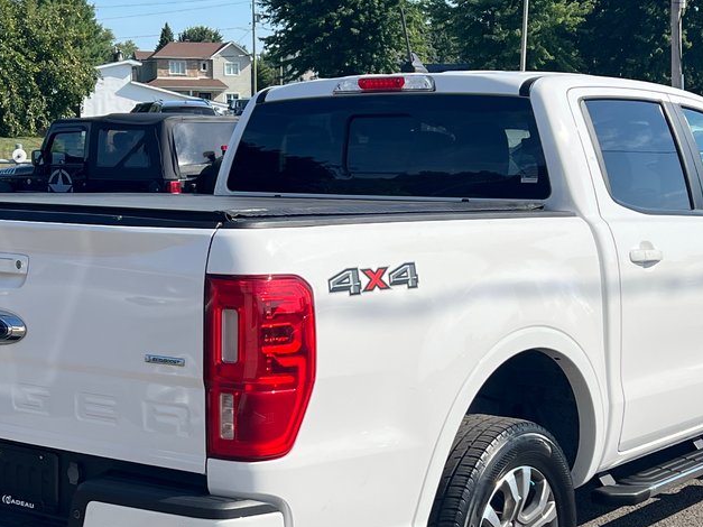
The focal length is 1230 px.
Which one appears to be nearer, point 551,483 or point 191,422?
point 191,422

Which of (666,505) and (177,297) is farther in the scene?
(666,505)

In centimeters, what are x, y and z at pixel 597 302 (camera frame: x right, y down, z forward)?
(88, 14, 443)

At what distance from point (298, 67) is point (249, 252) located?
200ft

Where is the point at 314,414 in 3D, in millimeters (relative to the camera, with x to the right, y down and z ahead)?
(-101, 410, 3330)

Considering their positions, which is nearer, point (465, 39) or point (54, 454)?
point (54, 454)

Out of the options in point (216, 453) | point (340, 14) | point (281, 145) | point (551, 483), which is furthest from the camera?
point (340, 14)

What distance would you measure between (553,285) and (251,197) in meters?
1.63

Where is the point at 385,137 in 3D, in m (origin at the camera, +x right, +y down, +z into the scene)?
(0.14, -0.53, 5.18)

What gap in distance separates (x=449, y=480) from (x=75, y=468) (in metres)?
1.13

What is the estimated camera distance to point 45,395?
3.63 m

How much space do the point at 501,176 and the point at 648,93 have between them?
897 mm

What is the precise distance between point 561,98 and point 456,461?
1652 millimetres

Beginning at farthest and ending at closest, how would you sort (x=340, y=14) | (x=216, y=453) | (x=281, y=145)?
(x=340, y=14), (x=281, y=145), (x=216, y=453)

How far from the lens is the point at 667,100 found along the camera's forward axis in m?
5.38

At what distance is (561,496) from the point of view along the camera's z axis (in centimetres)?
423

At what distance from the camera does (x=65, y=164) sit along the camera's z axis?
15126mm

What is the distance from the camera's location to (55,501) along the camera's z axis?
3730mm

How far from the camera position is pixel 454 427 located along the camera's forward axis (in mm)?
3760

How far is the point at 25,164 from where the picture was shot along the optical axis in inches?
835

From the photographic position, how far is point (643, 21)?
6463cm

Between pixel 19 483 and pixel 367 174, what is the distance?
6.74 feet

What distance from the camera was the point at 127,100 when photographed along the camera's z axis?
264 ft
